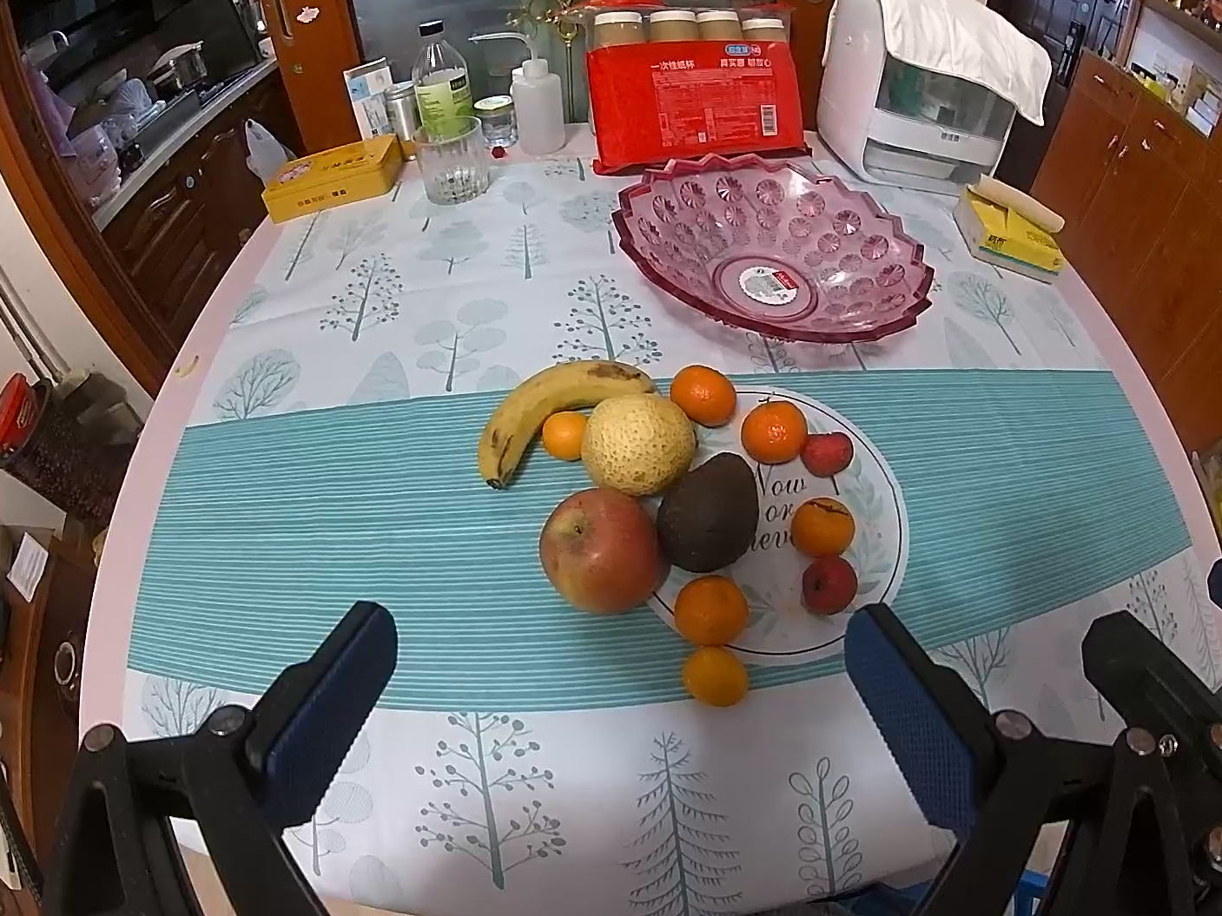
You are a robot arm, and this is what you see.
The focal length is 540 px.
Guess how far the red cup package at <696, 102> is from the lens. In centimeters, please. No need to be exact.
52 cm

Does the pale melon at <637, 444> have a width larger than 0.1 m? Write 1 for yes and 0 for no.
0

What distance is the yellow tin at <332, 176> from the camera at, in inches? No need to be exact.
21 in

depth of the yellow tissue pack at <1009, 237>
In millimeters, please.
467 mm

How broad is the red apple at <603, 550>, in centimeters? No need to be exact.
6 cm

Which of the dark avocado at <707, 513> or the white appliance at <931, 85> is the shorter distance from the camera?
The dark avocado

